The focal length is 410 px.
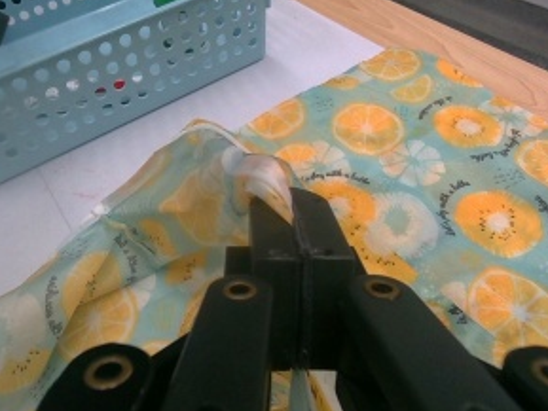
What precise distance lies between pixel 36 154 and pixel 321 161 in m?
0.21

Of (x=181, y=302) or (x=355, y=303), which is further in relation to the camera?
(x=181, y=302)

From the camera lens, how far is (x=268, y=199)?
113 millimetres

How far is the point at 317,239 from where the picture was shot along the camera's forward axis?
0.09m

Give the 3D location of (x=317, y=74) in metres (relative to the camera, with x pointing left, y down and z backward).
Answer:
(-0.037, -0.112, -0.354)

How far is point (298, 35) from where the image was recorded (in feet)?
1.28

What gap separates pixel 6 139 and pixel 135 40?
0.362 feet

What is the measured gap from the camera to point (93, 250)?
8.48 inches

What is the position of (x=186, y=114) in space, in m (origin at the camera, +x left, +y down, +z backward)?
(0.071, -0.074, -0.328)

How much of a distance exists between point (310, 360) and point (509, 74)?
0.38 metres

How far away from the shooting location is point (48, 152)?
29.4cm

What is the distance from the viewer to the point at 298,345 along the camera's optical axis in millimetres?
82

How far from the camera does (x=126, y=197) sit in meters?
0.22

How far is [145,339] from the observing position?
0.22 meters

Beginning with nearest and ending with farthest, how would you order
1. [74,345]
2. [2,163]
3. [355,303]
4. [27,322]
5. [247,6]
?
1. [355,303]
2. [27,322]
3. [74,345]
4. [2,163]
5. [247,6]

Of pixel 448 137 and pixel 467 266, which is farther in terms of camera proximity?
pixel 448 137

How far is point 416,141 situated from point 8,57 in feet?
1.26

